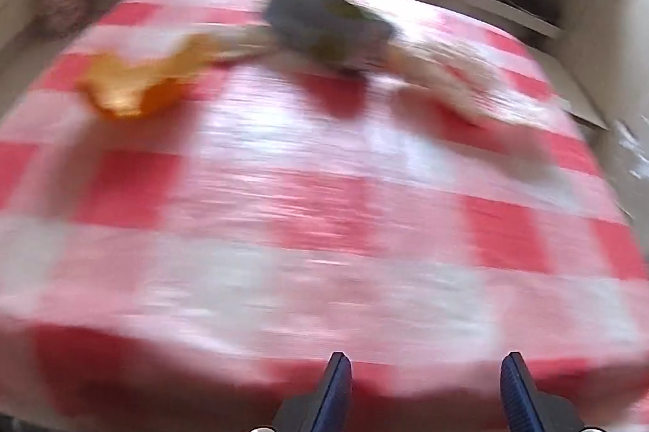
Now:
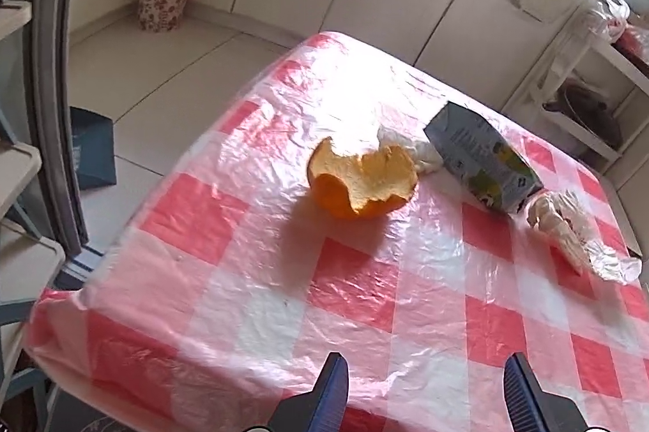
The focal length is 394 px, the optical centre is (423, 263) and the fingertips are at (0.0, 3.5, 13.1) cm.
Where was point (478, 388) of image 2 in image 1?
[283, 282]
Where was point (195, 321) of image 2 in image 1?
out of view
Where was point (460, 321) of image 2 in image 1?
[262, 201]
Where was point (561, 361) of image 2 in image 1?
[440, 232]
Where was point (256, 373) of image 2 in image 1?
[15, 308]
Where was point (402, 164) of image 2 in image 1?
[200, 48]
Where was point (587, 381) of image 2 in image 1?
[487, 255]
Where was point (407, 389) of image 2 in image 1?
[173, 297]
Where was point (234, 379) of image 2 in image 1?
out of view
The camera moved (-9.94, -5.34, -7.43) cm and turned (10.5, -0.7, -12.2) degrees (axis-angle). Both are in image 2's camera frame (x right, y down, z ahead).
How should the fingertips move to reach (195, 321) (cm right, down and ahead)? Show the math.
Match in image 1: out of view, so can't triangulate
Estimated depth ≈ 17.0 cm
Right of the camera ≈ -11.3 cm
Down from the camera ≈ 2.9 cm
From the fingertips = (right, down, depth) - fingertips = (-11.3, 2.9, 17.0) - (0.0, 3.5, 13.1) = (-11.3, -0.6, 3.9) cm
Between the fingers? no
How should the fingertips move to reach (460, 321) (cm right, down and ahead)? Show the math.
Match in image 1: (262, 201)
Lens distortion: small
With the camera's turn undone = (262, 201) rotated by (-10.5, 0.7, 12.2) degrees = (279, 242)
Disparity in x = 279 - 460 = -181 px
Pixels from centre = 279 - 423 = -144 px
Depth = (focal length · move right - pixels from centre · move ahead) / disparity = (394 · (-9.94) - (-144) · (-7.43)) / (-181) = (-3916.36 - 1069.92) / (-181) = -4986.28 / (-181) = 27.5 cm
Right of the camera = (x - centre x) · depth / focal length = (460 - 423) · 27.5 / 394 = 2.6 cm
Down from the camera = (y - centre y) · depth / focal length = (321 - 263) · 27.5 / 394 = 4.0 cm
From the fingertips = (right, down, depth) - fingertips = (2.6, 4.0, 27.5) - (0.0, 3.5, 13.1) = (2.6, 0.5, 14.4) cm
Between the fingers? no
